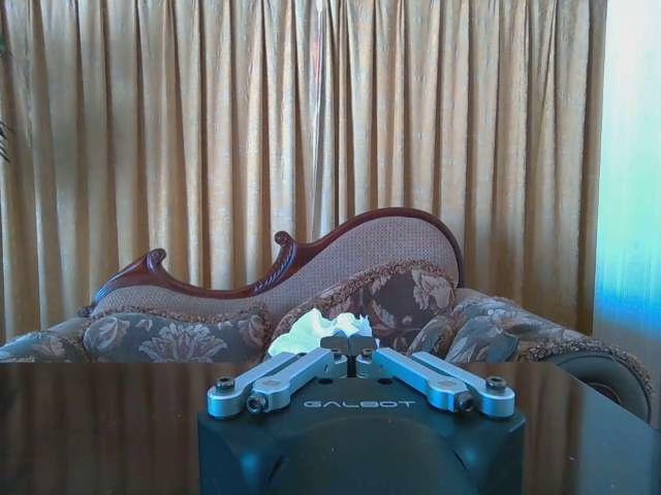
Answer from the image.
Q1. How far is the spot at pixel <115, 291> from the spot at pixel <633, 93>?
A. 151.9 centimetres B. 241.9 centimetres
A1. B. 241.9 centimetres

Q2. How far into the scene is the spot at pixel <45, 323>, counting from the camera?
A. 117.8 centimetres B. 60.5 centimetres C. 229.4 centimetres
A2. C. 229.4 centimetres

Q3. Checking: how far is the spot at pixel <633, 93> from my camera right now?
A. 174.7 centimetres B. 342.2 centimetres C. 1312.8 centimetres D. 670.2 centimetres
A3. A. 174.7 centimetres

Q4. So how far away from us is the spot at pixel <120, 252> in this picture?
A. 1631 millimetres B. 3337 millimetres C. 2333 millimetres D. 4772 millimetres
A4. C. 2333 millimetres

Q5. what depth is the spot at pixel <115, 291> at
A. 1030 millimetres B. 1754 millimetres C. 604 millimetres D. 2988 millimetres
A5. B. 1754 millimetres

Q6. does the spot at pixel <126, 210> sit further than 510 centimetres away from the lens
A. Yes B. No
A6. B. No

